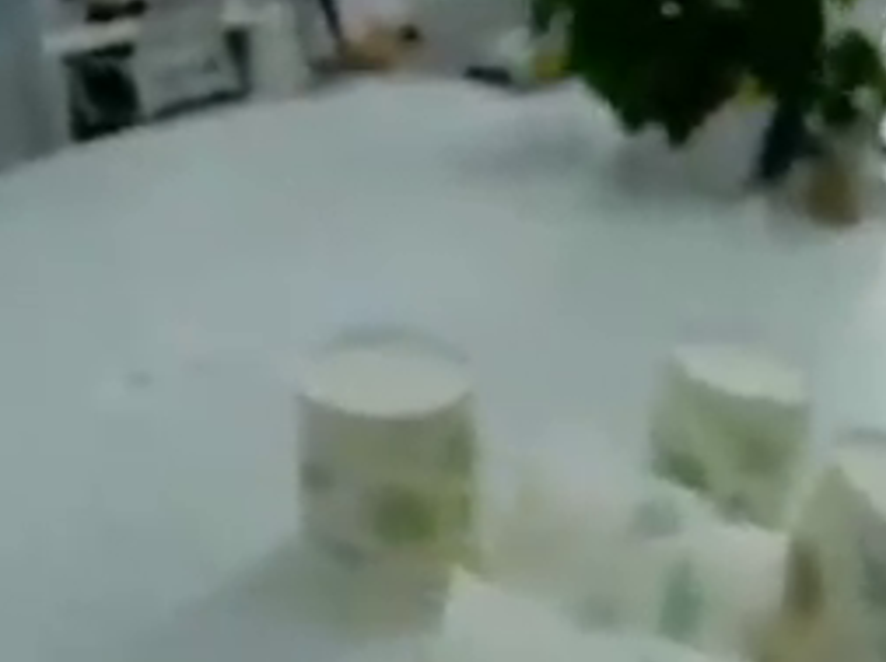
In this image, the depth of the green plant @ column 674, row 22 is roughly 0.587 m.
The physical width of the light paper cup @ column 386, row 415 comes out to 0.052 m.
